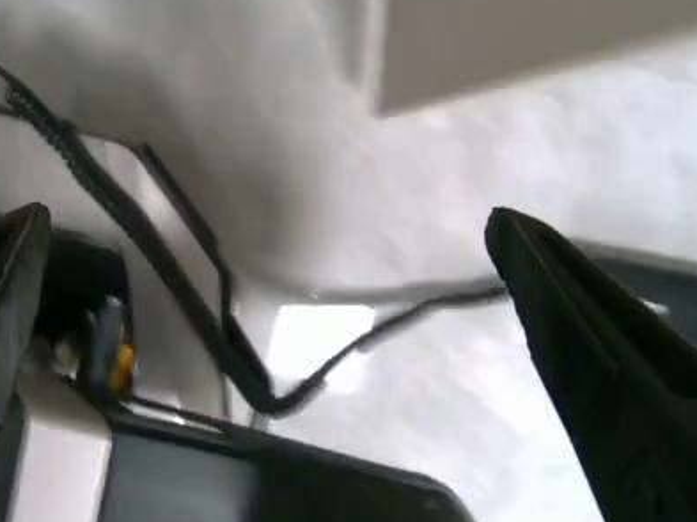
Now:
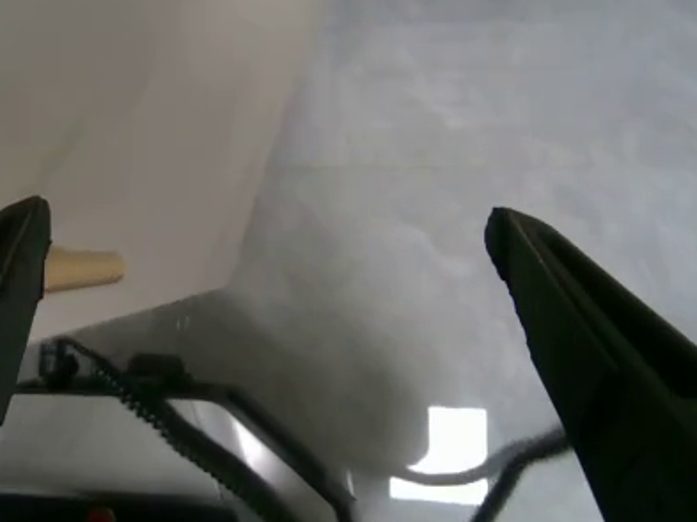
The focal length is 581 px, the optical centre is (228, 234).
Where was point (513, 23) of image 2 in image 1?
out of view
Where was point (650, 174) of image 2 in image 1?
[620, 66]
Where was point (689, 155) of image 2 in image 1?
[658, 56]
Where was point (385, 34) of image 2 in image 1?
out of view
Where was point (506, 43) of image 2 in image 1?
out of view
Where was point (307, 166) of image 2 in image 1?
out of view
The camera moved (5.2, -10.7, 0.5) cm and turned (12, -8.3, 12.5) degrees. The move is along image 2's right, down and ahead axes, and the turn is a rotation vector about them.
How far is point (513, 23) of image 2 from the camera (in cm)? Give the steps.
Match in image 1: out of view, so can't triangulate
Depth by eye ≈ 72.0 cm
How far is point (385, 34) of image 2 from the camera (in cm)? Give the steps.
Match in image 1: out of view, so can't triangulate
Depth by eye ≈ 74.6 cm
